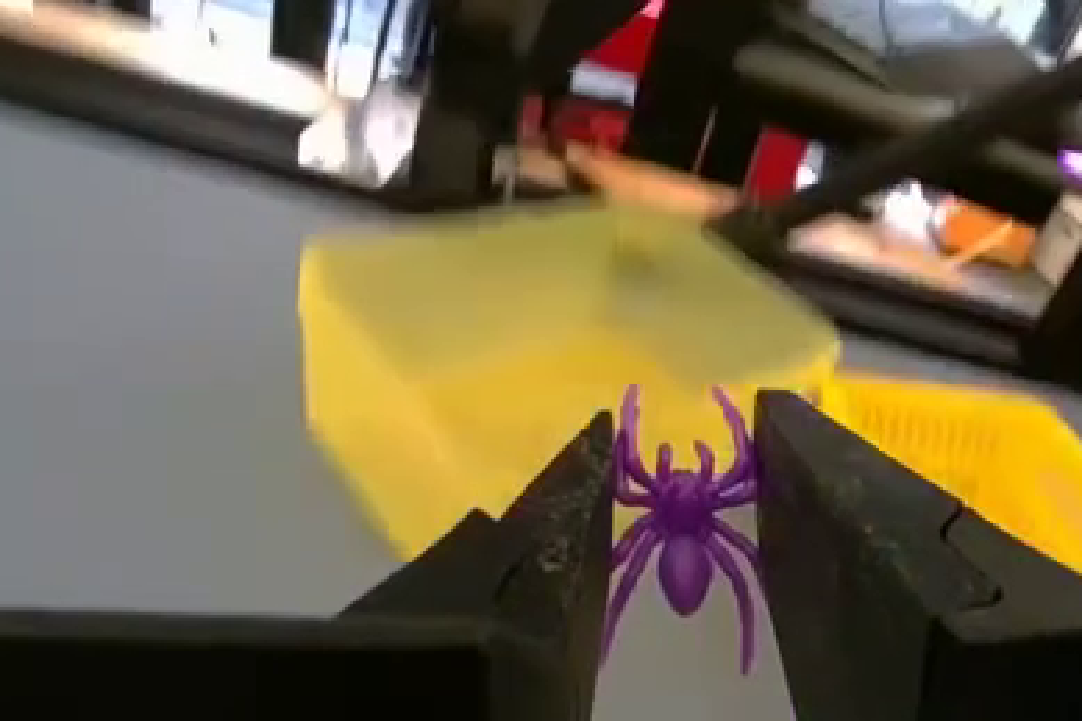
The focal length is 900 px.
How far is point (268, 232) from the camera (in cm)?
44.3
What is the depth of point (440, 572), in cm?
6.2
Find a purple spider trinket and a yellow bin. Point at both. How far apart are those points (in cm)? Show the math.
Purple spider trinket: at (682, 496), depth ≈ 10.8 cm
Yellow bin: at (490, 318), depth ≈ 39.2 cm
Difference across the image ≈ 5.0 cm
Depth difference = 39.2 − 10.8 = 28.4 cm
Total distance = √(difference across the image² + depth difference²) = √(5.0² + 28.4²) = 28.8 cm
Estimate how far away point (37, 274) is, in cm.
36.9
